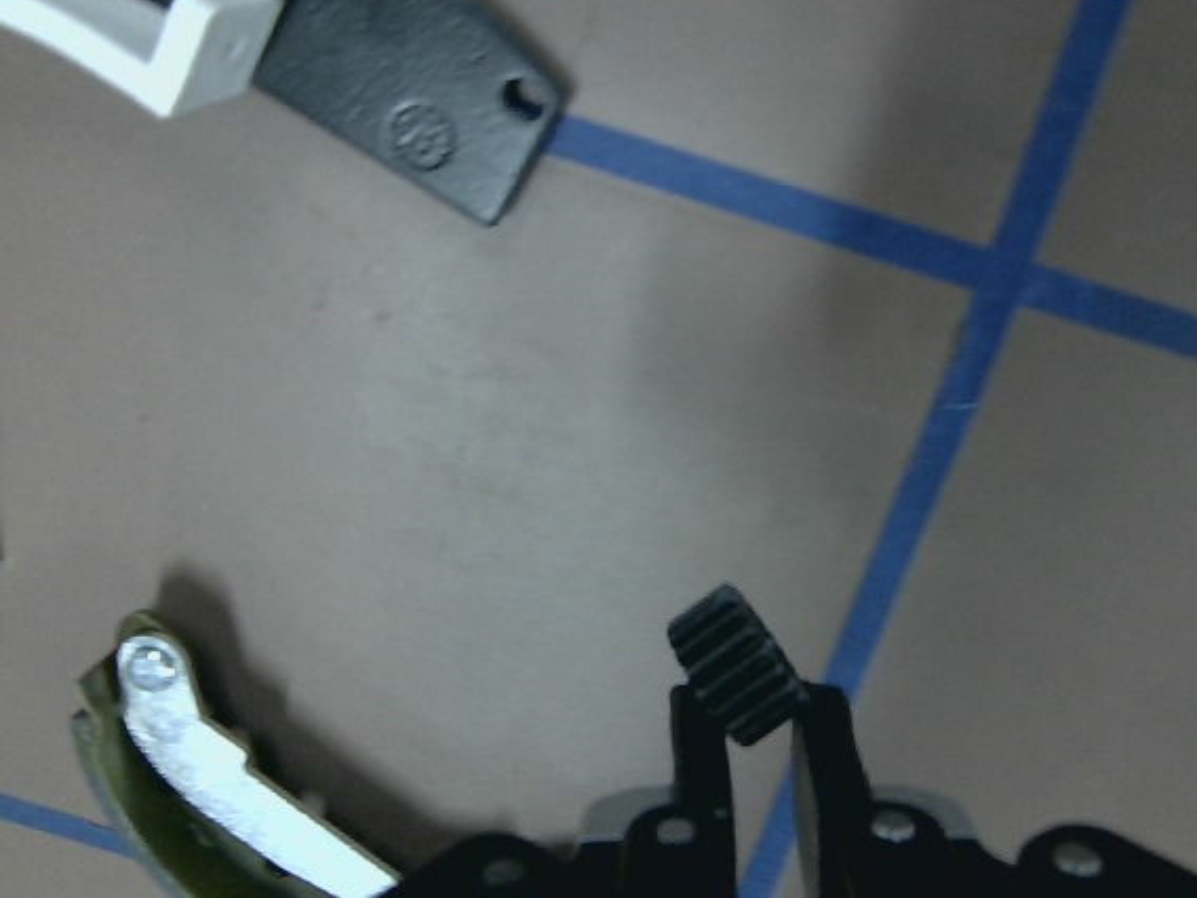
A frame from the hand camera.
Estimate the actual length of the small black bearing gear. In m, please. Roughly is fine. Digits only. 0.02
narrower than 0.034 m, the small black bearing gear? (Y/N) Y
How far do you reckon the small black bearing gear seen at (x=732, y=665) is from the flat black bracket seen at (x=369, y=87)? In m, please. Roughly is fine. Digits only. 0.14
